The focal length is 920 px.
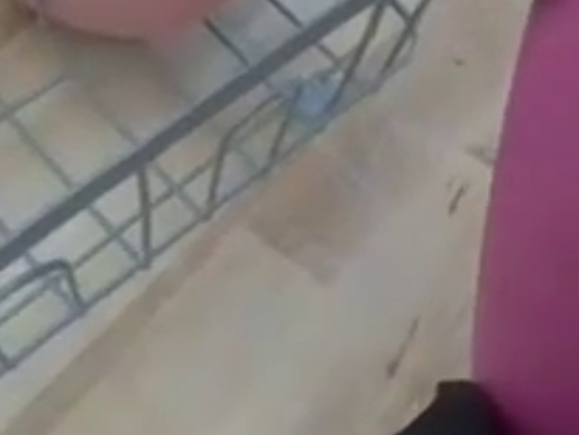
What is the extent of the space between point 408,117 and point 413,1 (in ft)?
0.186

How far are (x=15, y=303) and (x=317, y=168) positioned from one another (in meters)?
0.121

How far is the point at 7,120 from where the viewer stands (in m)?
0.367

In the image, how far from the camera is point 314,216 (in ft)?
1.171

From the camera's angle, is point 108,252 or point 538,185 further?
point 108,252

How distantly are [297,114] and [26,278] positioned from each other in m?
0.121

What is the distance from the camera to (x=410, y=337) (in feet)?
1.110

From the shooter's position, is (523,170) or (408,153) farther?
(408,153)

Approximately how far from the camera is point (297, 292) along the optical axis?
1.130 ft

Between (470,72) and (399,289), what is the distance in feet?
0.341

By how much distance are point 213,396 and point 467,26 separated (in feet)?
0.629

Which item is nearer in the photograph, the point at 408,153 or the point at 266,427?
the point at 266,427

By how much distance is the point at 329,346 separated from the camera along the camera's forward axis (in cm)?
33.7

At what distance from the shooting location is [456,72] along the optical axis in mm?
386

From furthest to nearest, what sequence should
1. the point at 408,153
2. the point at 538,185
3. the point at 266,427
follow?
1. the point at 408,153
2. the point at 266,427
3. the point at 538,185

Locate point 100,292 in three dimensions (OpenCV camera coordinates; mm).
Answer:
(-63, 26, 322)

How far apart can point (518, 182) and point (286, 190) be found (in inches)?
10.51

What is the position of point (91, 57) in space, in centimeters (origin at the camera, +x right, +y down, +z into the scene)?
(-7.6, -6.2, 37.9)

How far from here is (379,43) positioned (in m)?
0.389

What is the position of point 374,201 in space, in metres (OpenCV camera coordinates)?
(0.034, -0.006, 0.361)

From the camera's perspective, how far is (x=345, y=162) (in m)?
0.367

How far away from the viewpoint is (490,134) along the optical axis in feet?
1.228

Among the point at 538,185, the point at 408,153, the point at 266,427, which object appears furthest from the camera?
the point at 408,153
